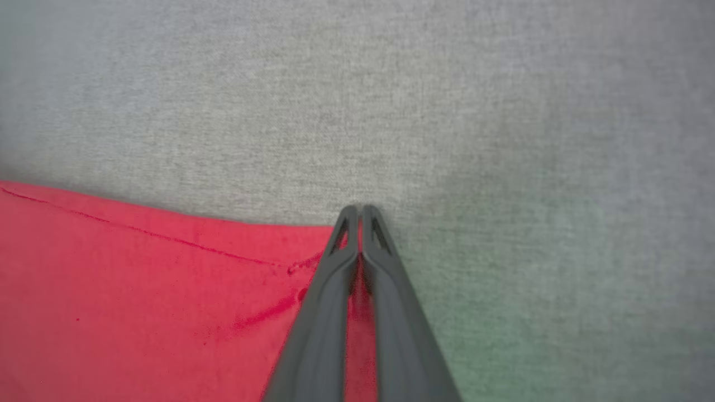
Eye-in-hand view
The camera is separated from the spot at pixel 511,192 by ten centimetres.
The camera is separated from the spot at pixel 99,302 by twelve centimetres.
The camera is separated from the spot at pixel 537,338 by nine centimetres.
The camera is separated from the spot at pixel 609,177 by nine centimetres.
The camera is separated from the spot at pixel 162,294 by eleven centimetres.
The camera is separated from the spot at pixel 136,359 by eleven centimetres.
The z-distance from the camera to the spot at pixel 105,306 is twelve centimetres.
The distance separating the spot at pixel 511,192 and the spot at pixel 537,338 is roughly five centimetres.
